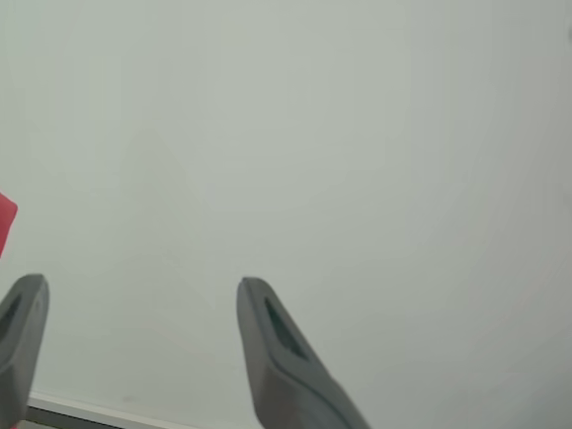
Compute the depth of pixel (395, 174) in camera coordinates. Use mm. Just the number.
572
Okay, pixel (135, 298) versus pixel (393, 19): which one's closer to the camera?
pixel (393, 19)
Please determine whether pixel (294, 118) is closer to the camera than pixel (297, 397). (yes/no)
No
Tell me the distance from the camera to pixel (360, 132). Use mm. Just the number.
566
From the camera, how far is pixel (198, 178)? Use mm. Just the number.
618
